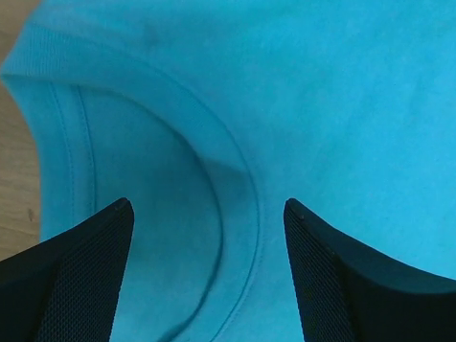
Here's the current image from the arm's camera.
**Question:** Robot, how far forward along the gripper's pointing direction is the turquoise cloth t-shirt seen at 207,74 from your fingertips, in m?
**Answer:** around 0.044 m

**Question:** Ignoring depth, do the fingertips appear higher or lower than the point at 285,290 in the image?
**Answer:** higher

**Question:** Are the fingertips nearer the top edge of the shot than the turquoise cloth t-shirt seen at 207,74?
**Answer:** no

